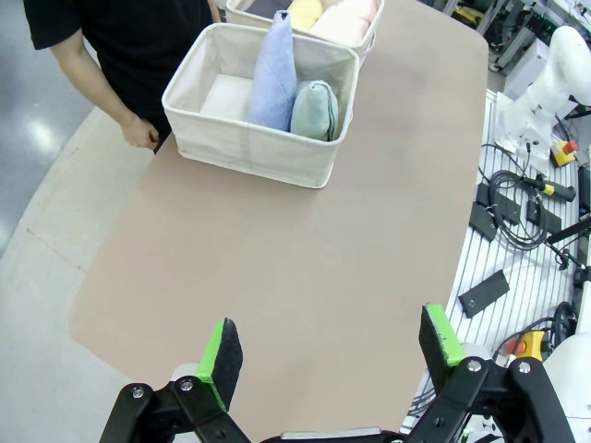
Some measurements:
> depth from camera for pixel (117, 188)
Looks like 145.5 cm.
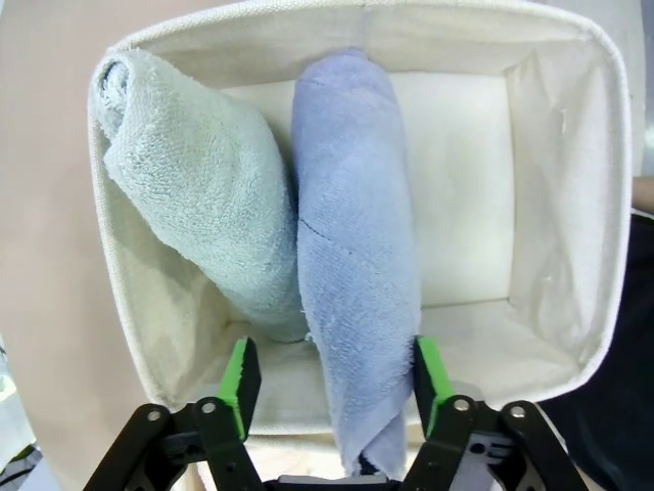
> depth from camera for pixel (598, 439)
Looks like 28.3 cm.
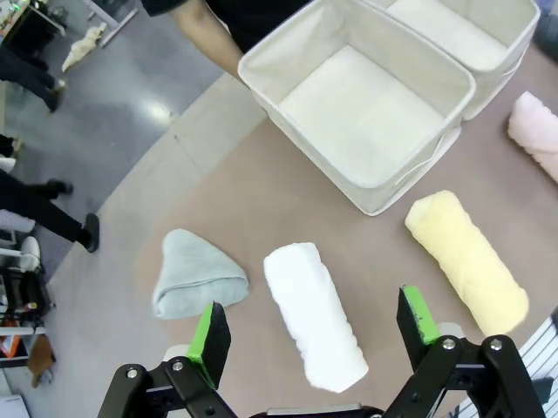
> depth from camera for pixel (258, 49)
Looks like 43.9 cm.
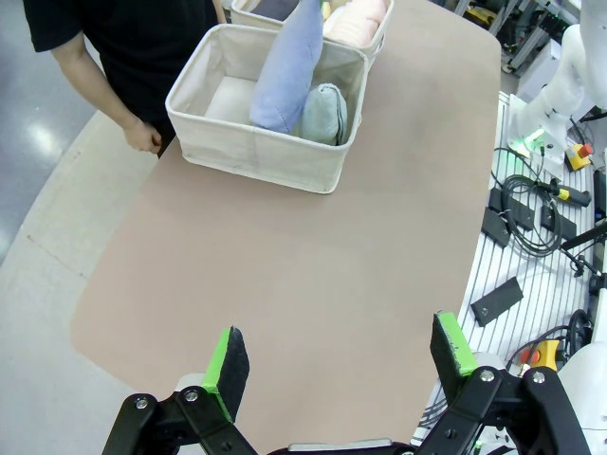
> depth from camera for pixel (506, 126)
Looks like 88.3 cm.
